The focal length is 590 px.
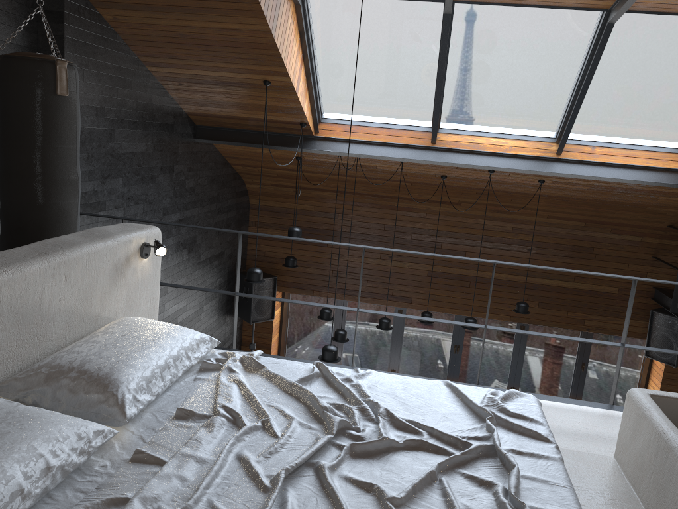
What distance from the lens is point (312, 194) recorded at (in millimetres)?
8659

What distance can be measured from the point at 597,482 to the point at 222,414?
1.79 meters

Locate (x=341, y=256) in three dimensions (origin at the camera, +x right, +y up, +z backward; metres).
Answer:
(0.04, -0.04, -8.98)

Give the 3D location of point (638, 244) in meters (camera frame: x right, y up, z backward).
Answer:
(4.19, 0.12, -8.22)

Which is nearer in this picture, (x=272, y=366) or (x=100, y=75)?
(x=272, y=366)

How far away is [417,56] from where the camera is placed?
5.65 meters

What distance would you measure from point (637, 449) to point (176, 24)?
14.0 feet

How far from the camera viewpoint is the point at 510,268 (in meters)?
8.60

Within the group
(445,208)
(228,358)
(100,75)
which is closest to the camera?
(228,358)

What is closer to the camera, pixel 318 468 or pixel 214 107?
pixel 318 468

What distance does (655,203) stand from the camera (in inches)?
278

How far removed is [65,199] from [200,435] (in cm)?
208

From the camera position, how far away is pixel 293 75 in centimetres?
535

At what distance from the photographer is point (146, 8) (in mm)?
4474

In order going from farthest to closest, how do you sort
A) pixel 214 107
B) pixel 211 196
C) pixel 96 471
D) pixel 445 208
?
pixel 445 208
pixel 211 196
pixel 214 107
pixel 96 471

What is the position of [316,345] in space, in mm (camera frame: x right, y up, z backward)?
(-370, -1539, -9795)

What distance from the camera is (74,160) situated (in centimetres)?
345

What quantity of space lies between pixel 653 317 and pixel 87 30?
24.9ft

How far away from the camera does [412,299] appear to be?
8911mm

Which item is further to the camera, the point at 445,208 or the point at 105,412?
the point at 445,208

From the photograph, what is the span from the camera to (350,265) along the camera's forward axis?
8973 millimetres

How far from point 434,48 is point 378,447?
4.46 metres

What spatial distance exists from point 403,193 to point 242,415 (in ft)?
20.8
